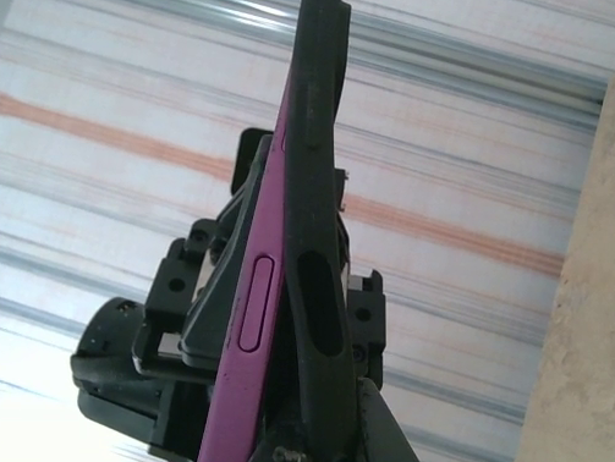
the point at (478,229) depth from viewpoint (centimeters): 70.8
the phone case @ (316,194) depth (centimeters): 8.7
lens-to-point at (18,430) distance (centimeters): 73.2
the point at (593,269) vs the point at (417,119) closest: point at (593,269)
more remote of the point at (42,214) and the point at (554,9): point at (42,214)
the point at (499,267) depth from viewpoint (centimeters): 69.9
